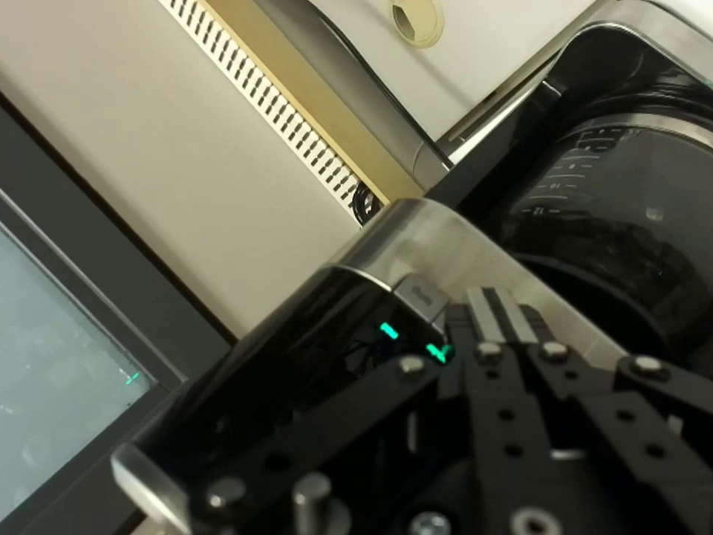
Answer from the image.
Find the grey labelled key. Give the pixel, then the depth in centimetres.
column 422, row 293, 17.6 cm

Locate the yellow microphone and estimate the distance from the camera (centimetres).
no yellow microphone visible

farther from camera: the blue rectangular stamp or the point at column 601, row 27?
not in frame

